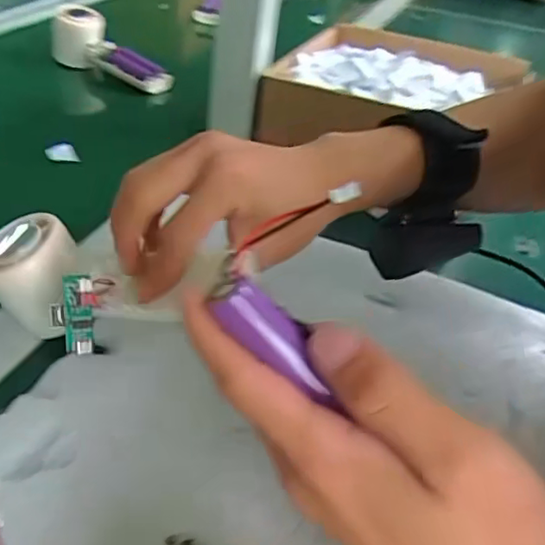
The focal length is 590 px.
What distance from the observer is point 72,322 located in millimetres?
285

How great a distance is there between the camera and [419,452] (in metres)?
0.172

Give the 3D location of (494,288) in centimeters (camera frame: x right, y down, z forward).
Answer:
(14.9, 1.4, 44.2)

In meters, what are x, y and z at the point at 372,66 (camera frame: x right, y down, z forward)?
(0.085, -0.183, 0.581)

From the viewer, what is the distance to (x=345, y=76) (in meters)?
0.565

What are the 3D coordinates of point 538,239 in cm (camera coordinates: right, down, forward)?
(20.4, -2.2, 51.3)

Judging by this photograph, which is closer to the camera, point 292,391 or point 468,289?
point 292,391

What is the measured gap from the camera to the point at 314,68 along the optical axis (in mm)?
588

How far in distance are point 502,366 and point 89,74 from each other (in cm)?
57.5

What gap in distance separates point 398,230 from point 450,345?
0.081 meters

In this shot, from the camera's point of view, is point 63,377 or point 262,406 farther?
point 63,377

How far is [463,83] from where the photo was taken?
0.619m

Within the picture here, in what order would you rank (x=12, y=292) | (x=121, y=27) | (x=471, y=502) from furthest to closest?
(x=121, y=27)
(x=12, y=292)
(x=471, y=502)

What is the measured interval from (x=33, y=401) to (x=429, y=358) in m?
0.233

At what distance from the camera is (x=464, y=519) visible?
0.552ft

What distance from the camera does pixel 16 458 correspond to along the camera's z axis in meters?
0.265

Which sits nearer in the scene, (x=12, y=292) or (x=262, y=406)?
(x=262, y=406)

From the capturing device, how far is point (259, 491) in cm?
27.1

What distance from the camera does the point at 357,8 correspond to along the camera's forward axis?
4.307 ft

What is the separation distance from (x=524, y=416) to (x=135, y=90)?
21.00 inches

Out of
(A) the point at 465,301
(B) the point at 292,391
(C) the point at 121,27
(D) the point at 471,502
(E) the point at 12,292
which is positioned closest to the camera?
(D) the point at 471,502

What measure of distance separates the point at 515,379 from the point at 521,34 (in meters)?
0.924

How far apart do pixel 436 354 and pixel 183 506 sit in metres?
0.187
